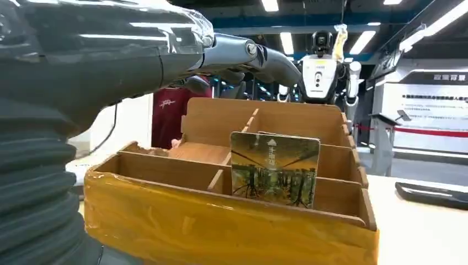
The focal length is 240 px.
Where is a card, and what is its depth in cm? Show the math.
Location: (274, 158)
Edge pixels: (231, 163), (316, 173)
Span in pixels = sqrt((316 - 231)**2 + (173 - 163)**2) = 86 px
Real span ~ 5.3 cm
Depth = focal length * real span / span in pixels = 240 * 5.3 / 86 = 14.8 cm
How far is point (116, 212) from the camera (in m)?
0.172
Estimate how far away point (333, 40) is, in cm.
200.9
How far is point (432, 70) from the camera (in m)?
4.977
